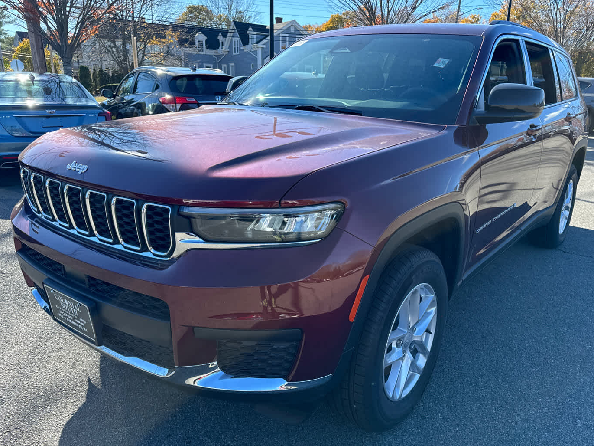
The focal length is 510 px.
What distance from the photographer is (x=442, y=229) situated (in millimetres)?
2472

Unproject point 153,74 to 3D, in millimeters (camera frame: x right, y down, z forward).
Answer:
(-2590, -2675, 9322)

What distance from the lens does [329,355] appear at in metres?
1.82

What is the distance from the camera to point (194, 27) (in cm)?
4859

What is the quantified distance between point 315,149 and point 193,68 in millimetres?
8458

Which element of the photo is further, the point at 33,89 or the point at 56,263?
the point at 33,89

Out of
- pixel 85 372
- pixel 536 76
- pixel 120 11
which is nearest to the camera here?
pixel 85 372

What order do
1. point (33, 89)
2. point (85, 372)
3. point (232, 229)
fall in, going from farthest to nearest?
point (33, 89) > point (85, 372) > point (232, 229)

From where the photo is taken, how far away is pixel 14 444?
2.25m

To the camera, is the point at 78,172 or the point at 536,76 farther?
the point at 536,76

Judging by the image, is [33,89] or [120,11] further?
[120,11]

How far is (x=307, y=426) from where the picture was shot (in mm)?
2366

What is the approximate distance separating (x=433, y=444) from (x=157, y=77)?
834cm

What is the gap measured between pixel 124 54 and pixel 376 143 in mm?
37301

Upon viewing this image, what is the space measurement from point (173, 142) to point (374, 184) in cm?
88

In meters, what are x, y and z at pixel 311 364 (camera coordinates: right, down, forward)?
(0.05, 0.51, 1.80)

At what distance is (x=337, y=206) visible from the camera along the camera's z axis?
5.81ft

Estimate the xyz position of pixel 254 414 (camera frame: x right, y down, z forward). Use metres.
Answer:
(-0.21, 0.93, 2.45)

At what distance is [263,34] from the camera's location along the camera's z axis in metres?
50.5

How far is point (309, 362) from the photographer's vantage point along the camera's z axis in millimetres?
1791

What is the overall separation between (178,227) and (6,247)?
3.66 m

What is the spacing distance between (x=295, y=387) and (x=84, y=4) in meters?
14.5

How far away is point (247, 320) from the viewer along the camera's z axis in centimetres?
171
